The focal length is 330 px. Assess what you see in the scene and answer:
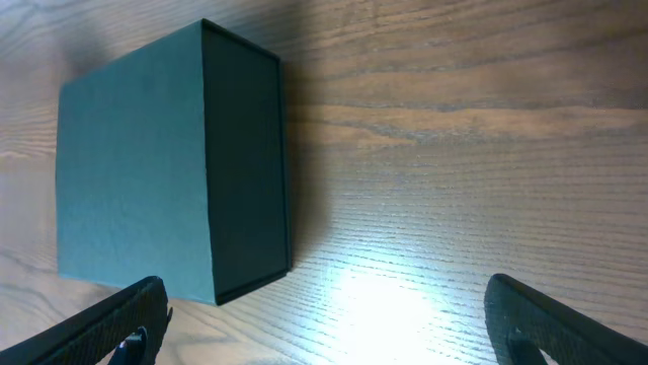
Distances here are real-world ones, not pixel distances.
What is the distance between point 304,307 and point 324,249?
0.054 m

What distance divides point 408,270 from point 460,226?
0.046 meters

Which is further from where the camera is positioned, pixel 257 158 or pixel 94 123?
pixel 94 123

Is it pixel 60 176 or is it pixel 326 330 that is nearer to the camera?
pixel 326 330

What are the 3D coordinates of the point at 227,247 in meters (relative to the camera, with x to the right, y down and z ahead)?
(-0.061, 0.044, 0.214)

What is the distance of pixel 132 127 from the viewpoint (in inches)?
9.54

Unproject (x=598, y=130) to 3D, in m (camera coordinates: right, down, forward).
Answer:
(0.146, -0.026, 0.170)

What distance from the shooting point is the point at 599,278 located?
171 mm

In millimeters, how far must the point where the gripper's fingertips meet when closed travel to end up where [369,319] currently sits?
163

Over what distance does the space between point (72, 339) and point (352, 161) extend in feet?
0.658

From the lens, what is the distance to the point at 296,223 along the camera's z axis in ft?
0.892

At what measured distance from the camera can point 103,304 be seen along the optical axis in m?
0.074

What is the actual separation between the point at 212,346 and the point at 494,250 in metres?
0.280

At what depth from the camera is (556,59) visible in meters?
0.179

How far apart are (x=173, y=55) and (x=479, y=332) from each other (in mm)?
266

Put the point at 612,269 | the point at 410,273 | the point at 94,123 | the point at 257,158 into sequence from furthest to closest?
the point at 94,123, the point at 257,158, the point at 410,273, the point at 612,269

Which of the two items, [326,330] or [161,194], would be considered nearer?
[161,194]

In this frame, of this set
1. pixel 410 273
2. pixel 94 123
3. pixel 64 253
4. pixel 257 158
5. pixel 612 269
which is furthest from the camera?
pixel 64 253

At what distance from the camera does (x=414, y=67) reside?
0.220 metres

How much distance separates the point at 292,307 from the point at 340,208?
0.320 feet

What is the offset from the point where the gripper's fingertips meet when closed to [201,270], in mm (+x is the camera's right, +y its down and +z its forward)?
(-75, 21, 111)

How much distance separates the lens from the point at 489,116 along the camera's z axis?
197mm

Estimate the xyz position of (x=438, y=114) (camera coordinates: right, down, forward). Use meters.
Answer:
(0.076, -0.043, 0.212)

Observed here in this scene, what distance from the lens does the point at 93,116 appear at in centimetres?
27.2

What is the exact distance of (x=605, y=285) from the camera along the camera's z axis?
6.69 inches

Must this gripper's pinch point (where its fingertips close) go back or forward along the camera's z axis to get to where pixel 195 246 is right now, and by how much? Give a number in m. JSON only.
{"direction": "forward", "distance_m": 0.113}

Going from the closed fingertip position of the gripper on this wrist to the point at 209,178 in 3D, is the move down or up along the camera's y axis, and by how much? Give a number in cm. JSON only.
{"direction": "up", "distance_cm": 3.6}
